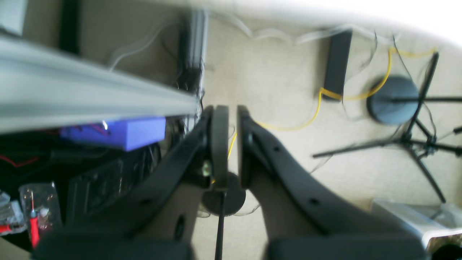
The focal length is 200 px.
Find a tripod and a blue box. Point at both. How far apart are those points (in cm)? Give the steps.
Tripod: pixel (407, 140), depth ≈ 92.9 cm
Blue box: pixel (119, 133), depth ≈ 25.6 cm
Gap across the image ≈ 97.9 cm
Depth gap = 92.9 - 25.6 = 67.3 cm
Total distance = sqrt(gap across the image^2 + depth gap^2) = sqrt(97.9^2 + 67.3^2) = 118.8 cm
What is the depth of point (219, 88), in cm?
88.2
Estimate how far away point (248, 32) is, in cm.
86.2
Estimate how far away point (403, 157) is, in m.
0.94
